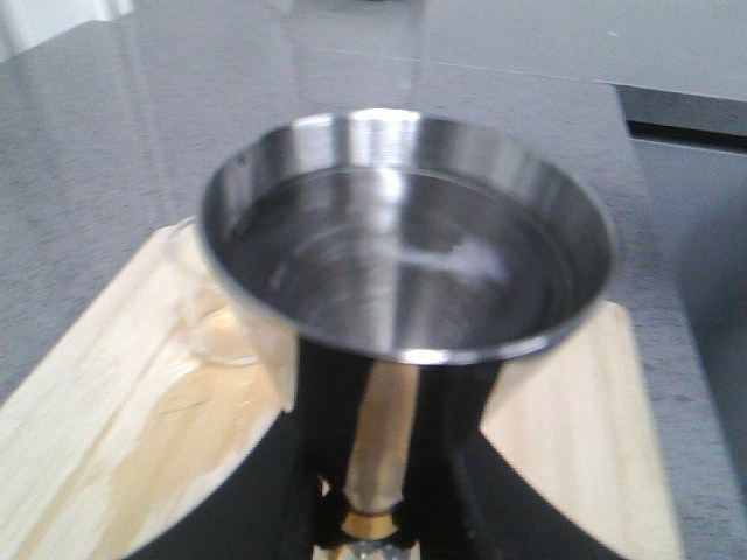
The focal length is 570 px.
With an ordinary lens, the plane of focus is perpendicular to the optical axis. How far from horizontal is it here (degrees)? 50
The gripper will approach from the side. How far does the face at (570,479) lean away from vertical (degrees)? 88
